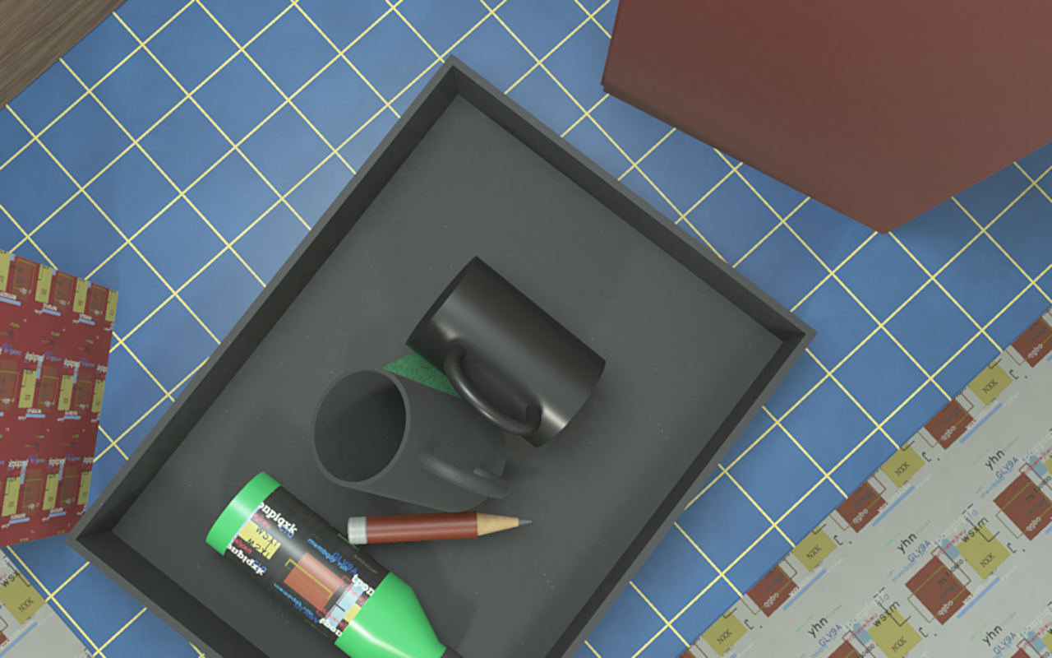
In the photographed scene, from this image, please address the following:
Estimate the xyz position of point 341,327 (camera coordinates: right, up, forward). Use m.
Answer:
(-0.129, 0.001, 0.892)

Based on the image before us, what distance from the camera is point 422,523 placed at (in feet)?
2.749

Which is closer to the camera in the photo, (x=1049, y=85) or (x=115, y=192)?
(x=1049, y=85)

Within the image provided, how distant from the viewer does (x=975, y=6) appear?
1.735ft

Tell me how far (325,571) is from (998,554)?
1.111 meters

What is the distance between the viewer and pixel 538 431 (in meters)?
0.801

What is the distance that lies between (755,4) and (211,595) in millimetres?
535

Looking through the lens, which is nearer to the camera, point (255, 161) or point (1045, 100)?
point (1045, 100)

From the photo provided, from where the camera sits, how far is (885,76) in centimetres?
64.1

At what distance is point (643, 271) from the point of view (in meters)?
0.897

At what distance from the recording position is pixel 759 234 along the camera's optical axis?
0.902m

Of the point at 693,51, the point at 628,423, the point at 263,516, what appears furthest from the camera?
the point at 628,423

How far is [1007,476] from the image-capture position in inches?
64.94

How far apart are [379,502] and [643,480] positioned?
0.183m

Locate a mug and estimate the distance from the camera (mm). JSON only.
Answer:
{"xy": [506, 354], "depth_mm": 784}

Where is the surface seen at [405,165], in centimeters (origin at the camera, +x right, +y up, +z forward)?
(-8.5, 11.6, 90.2)

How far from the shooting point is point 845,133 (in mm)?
747

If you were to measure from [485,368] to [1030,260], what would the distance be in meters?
0.405
